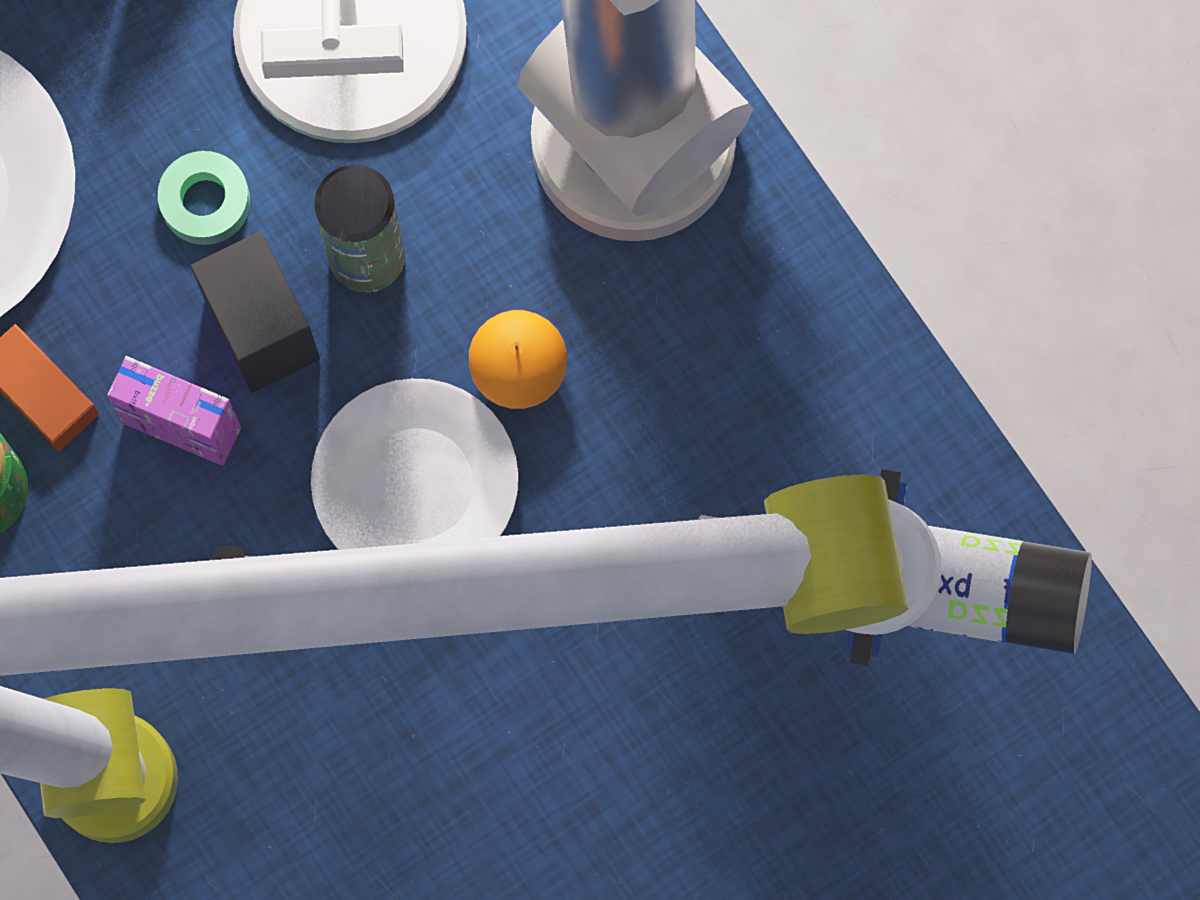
- Could you check if the spot at pixel (1141, 226) is closer to the camera than 6 m?
1. Yes
2. No
- 1. Yes
- Is the plate located at (413, 468) further back in the scene than the spot at pixel (999, 573)?
1. Yes
2. No
- 1. Yes
- distance from camera to the box located at (256, 311)?
1. 1.08 m
2. 2.31 m
- 2. 2.31 m
- Compute the depth of the spot at pixel (447, 158) in camera coordinates.
1. 2.43 m
2. 1.57 m
3. 1.02 m
- 1. 2.43 m
- Camera-to-spot at pixel (53, 4) range?
1. 2.45 m
2. 1.21 m
3. 4.98 m
- 1. 2.45 m
- Could you estimate how far the spot at pixel (489, 279) is from the camera?
1. 8.98 m
2. 3.73 m
3. 5.79 m
4. 2.41 m
- 4. 2.41 m
